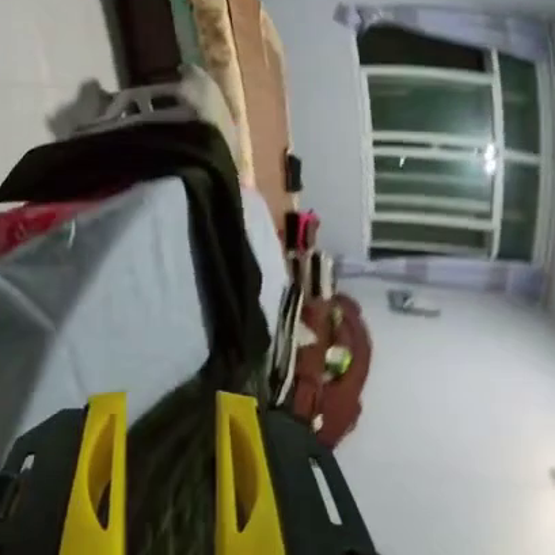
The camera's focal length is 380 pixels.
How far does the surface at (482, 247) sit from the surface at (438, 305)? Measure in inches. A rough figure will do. 33 in
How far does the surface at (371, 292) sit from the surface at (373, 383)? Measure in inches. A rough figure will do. 59 in
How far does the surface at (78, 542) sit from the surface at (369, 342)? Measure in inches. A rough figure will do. 111 in
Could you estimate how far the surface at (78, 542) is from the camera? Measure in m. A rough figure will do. 0.05 m
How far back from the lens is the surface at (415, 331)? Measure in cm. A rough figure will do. 293 cm
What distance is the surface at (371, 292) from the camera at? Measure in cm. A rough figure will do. 367 cm
